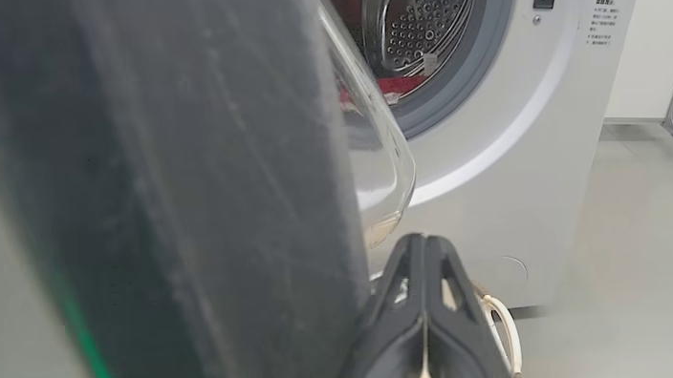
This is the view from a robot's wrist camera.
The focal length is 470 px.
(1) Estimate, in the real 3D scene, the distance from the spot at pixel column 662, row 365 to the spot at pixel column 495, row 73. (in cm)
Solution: 46.9 cm.
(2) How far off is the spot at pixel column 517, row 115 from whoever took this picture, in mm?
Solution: 477 mm.
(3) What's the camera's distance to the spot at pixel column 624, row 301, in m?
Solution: 0.664 m.
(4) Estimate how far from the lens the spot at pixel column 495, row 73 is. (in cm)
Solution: 45.5 cm.
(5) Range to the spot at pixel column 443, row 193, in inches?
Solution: 20.3 in.
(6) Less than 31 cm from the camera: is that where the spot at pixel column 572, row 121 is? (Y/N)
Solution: N.
